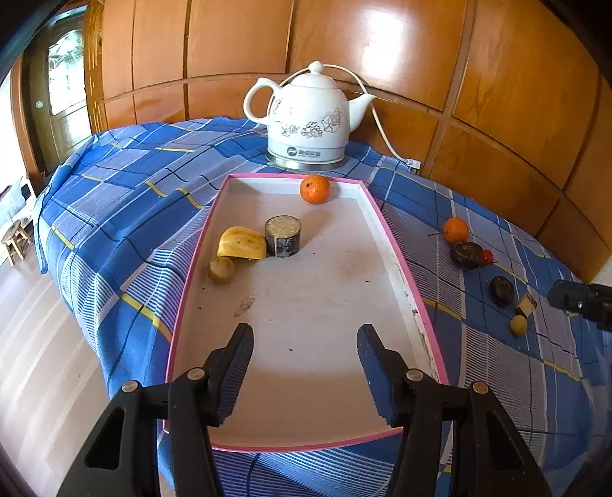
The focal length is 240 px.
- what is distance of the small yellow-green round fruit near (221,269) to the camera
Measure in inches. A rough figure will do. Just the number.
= 7
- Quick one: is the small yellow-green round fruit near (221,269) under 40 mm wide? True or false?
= true
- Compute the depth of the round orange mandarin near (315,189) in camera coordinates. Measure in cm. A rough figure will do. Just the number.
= 28
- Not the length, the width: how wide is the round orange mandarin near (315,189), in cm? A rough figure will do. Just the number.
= 4
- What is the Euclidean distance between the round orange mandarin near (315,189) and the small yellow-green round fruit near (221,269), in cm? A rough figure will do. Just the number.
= 16
